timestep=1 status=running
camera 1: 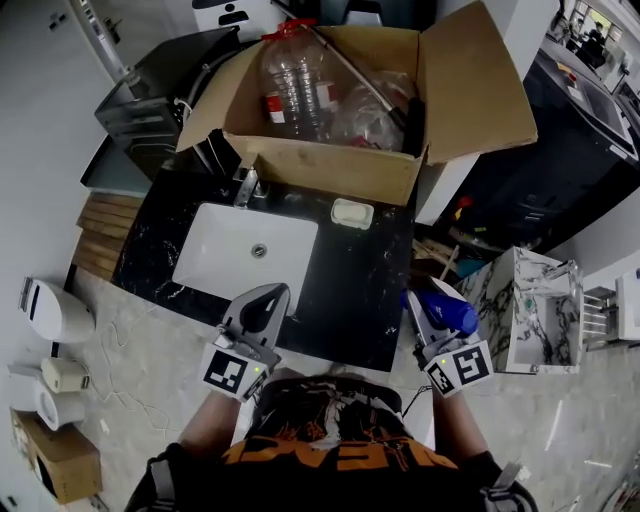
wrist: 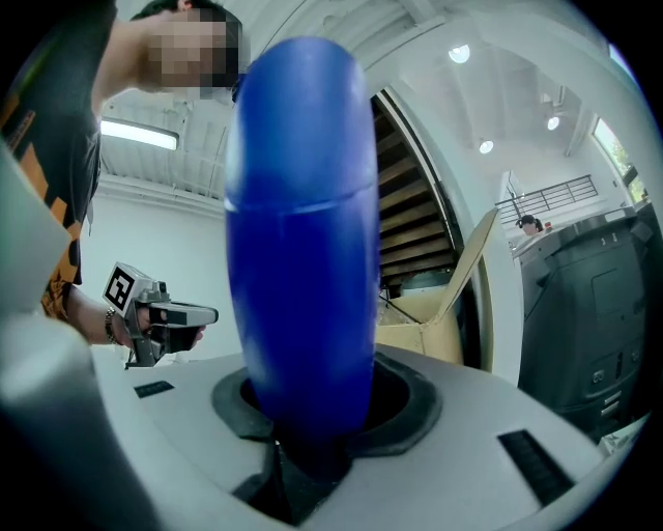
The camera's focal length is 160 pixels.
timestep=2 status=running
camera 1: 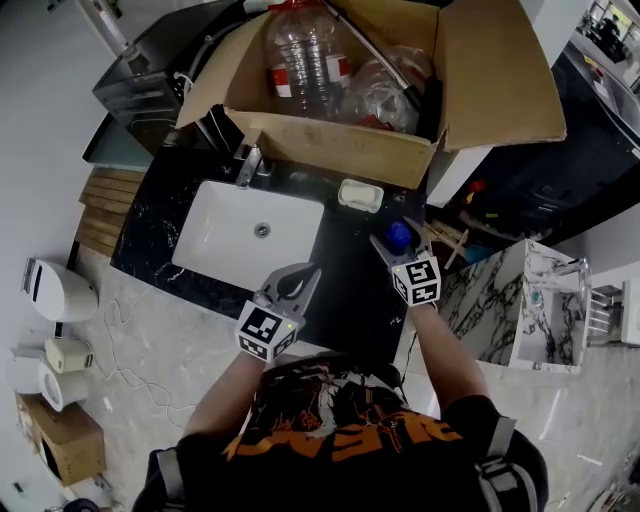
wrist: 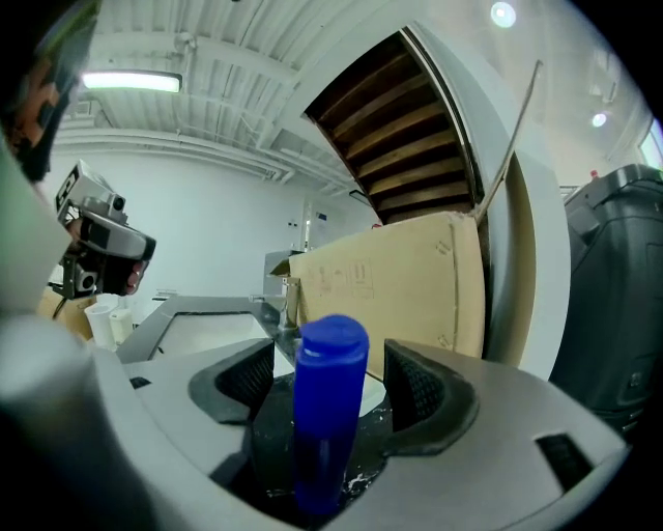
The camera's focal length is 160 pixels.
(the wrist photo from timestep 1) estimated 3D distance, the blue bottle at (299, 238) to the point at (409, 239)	7.2 feet
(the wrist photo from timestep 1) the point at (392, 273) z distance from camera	8.1 feet
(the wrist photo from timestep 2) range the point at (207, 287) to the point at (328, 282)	8.5 feet
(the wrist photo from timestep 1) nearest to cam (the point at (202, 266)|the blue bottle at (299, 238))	The blue bottle at (299, 238)
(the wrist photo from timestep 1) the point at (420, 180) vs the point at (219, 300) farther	The point at (219, 300)
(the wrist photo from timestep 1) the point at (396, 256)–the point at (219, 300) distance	9.4 feet
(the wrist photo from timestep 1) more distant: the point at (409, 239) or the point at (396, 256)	The point at (396, 256)
